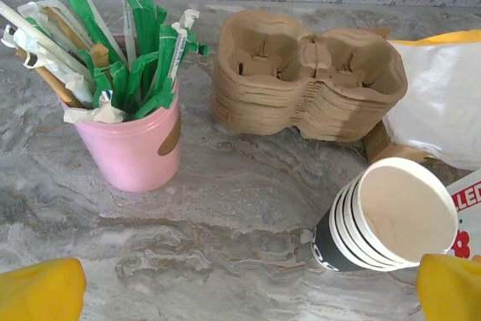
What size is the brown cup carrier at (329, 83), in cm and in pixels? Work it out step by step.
Actual span: about 20.7 cm
Endpoints: (215, 66), (404, 94)
Span in the image = sqrt((404 - 215)^2 + (94 - 66)^2) = 191 px
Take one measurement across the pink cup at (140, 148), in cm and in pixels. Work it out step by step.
Actual span: about 9.2 cm
Endpoints: (95, 161), (179, 137)
Span in the image = sqrt((179 - 95)^2 + (161 - 137)^2) = 87 px
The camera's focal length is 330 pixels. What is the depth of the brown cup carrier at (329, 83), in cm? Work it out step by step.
Depth = focal length * actual span / span in the image = 330 * 20.7 / 191 = 35.8 cm
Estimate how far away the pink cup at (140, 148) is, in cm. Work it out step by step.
Depth = focal length * actual span / span in the image = 330 * 9.2 / 87 = 34.9 cm
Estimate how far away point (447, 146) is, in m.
0.430
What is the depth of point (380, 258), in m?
0.271
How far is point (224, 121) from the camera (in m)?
0.406
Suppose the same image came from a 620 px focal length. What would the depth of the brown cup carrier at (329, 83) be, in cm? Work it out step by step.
Depth = focal length * actual span / span in the image = 620 * 20.7 / 191 = 67.2 cm
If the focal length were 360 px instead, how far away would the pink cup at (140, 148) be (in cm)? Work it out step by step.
Depth = focal length * actual span / span in the image = 360 * 9.2 / 87 = 38.1 cm
